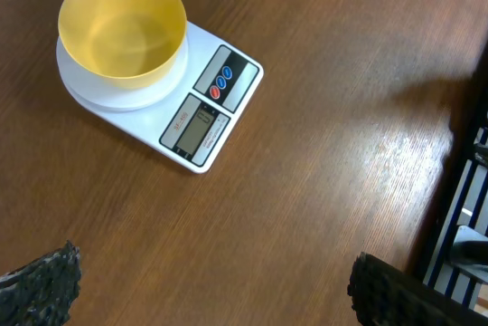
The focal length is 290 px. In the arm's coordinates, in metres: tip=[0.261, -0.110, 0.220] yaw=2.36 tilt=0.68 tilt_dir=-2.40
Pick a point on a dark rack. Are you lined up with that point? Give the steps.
Dark rack: pixel (482, 182)
Spot straight below the gripper: (210, 242)
Gap right in the picture ≈ 0.316 m
Gap up in the picture ≈ 0.069 m
Picture right, in the arm's axes = (cos(yaw), sin(yaw)) = (cos(2.36), sin(2.36)) = (-0.710, 0.704)
Picture up, in the arm's axes = (-sin(yaw), cos(yaw)) = (-0.704, -0.710)
Move = gap right · picture right + gap up · picture up = 0.316 · (-0.710, 0.704) + 0.069 · (-0.704, -0.710) = (-0.273, 0.173) m
Goal = tip + move = (0.261, -0.110) + (-0.273, 0.173) = (-0.012, 0.063) m
Distance to move = √((-0.273)² + 0.173²) = 0.323 m
Lined up (within 0.02 m)? 0.323 ≥ 0.02, so no
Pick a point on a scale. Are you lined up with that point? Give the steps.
Scale: pixel (202, 119)
Spot straight below the gripper: (210, 242)
Gap right in the picture ≈ -0.011 m
Gap up in the picture ≈ 0.134 m
Picture right, in the arm's axes = (cos(yaw), sin(yaw)) = (cos(2.36), sin(2.36)) = (-0.710, 0.704)
Picture up, in the arm's axes = (-sin(yaw), cos(yaw)) = (-0.704, -0.710)
Move = gap right · picture right + gap up · picture up = -0.011 · (-0.710, 0.704) + 0.134 · (-0.704, -0.710) = (-0.087, -0.103) m
Goal = tip + move = (0.261, -0.110) + (-0.087, -0.103) = (0.174, -0.213) m
Distance to move = √((-0.087)² + (-0.103)²) = 0.135 m
Lined up (within 0.02 m)? 0.135 ≥ 0.02, so no
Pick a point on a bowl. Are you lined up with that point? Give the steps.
Bowl: pixel (122, 39)
Spot straight below the gripper: (210, 242)
Gap right in the picture ≈ -0.100 m
Gap up in the picture ≈ 0.214 m
Picture right, in the arm's axes = (cos(yaw), sin(yaw)) = (cos(2.36), sin(2.36)) = (-0.710, 0.704)
Picture up, in the arm's axes = (-sin(yaw), cos(yaw)) = (-0.704, -0.710)
Move = gap right · picture right + gap up · picture up = -0.100 · (-0.710, 0.704) + 0.214 · (-0.704, -0.710) = (-0.080, -0.222) m
Goal = tip + move = (0.261, -0.110) + (-0.080, -0.222) = (0.181, -0.332) m
Distance to move = √((-0.080)² + (-0.222)²) = 0.236 m
Lined up (within 0.02 m)? 0.236 ≥ 0.02, so no
